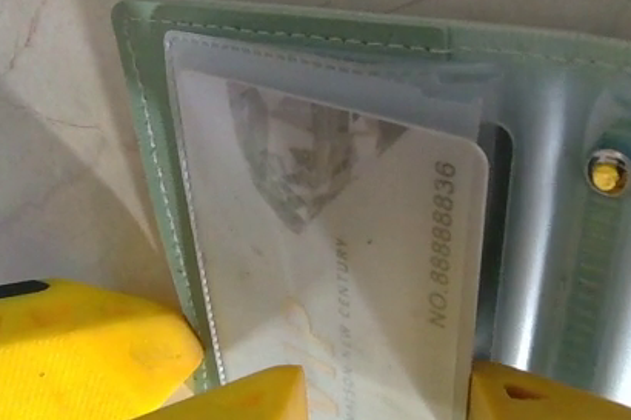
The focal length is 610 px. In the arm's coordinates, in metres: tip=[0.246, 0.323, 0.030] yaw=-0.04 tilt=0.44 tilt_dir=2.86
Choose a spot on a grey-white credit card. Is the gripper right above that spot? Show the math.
Grey-white credit card: pixel (348, 246)
Going straight down, the gripper lands at: (398, 371)
Error right in the picture ≈ -0.008 m
Error up in the picture ≈ 0.022 m
Picture right, in the arm's axes = (cos(yaw), sin(yaw)) = (cos(-0.04), sin(-0.04)) = (0.999, -0.040)
Picture up, in the arm's axes = (-sin(yaw), cos(yaw)) = (0.040, 0.999)
Move = error right × picture right + error up × picture up = -0.008 × (0.999, -0.040) + 0.022 × (0.040, 0.999) = (-0.007, 0.022) m
New position = tip + move = (0.246, 0.323) + (-0.007, 0.022) = (0.239, 0.345) m
Distance to move = √((-0.007)² + 0.022²) = 0.023 m
Lined up (within 0.02 m)? 0.023 ≥ 0.02, so no
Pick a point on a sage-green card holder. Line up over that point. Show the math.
Sage-green card holder: pixel (285, 31)
Going straight down, the gripper lands at: (398, 371)
Error right in the picture ≈ -0.023 m
Error up in the picture ≈ 0.052 m
Picture right, in the arm's axes = (cos(yaw), sin(yaw)) = (cos(-0.04), sin(-0.04)) = (0.999, -0.040)
Picture up, in the arm's axes = (-sin(yaw), cos(yaw)) = (0.040, 0.999)
Move = error right × picture right + error up × picture up = -0.023 × (0.999, -0.040) + 0.052 × (0.040, 0.999) = (-0.021, 0.053) m
New position = tip + move = (0.246, 0.323) + (-0.021, 0.053) = (0.225, 0.376) m
Distance to move = √((-0.021)² + 0.053²) = 0.057 m
Lined up to begin with (within 0.02 m)? 0.057 ≥ 0.02, so no
